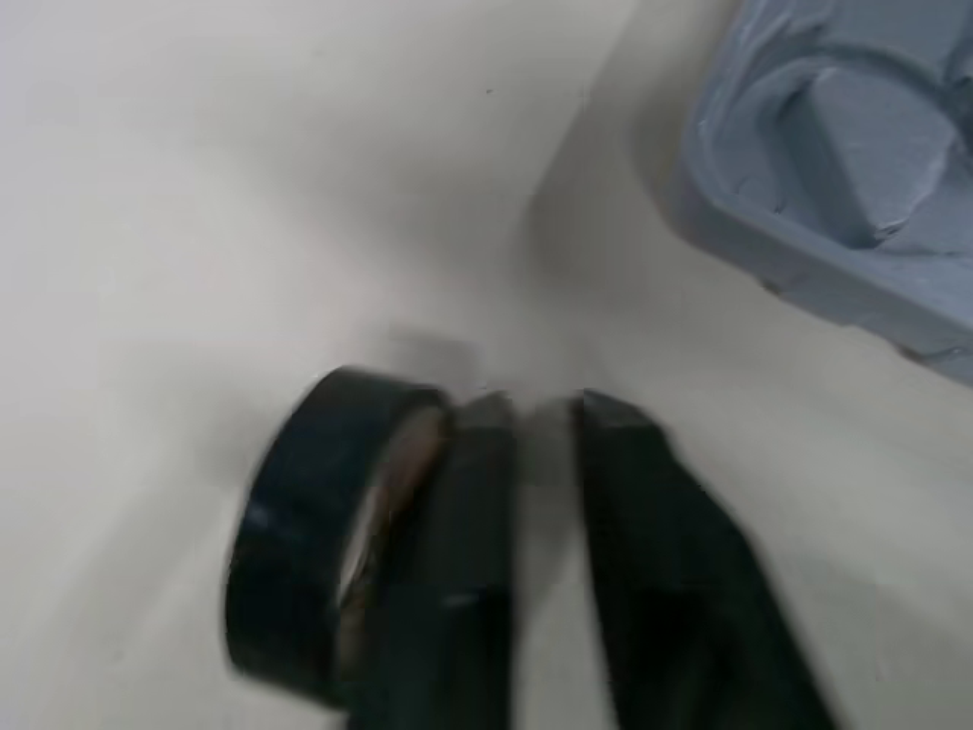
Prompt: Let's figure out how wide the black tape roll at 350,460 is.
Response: 1.7 cm

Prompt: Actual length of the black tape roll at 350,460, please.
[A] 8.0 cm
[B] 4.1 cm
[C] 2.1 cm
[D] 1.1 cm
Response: [B] 4.1 cm

